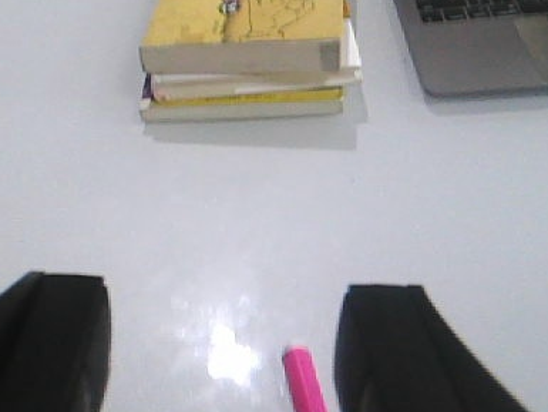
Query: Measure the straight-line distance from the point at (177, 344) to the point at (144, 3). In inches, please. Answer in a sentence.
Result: Between the point at (177, 344) and the point at (144, 3), the distance is 14.4in.
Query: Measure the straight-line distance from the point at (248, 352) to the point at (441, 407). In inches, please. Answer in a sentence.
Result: Between the point at (248, 352) and the point at (441, 407), the distance is 12.5in.
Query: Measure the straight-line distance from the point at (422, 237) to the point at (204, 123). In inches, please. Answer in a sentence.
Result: Between the point at (422, 237) and the point at (204, 123), the distance is 7.3in.
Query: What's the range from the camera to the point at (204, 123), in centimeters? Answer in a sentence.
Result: The point at (204, 123) has a depth from the camera of 52.6cm.
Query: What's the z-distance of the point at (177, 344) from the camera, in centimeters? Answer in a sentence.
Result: The camera sees the point at (177, 344) at a depth of 40.1cm.
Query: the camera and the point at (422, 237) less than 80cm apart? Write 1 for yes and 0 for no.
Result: 1
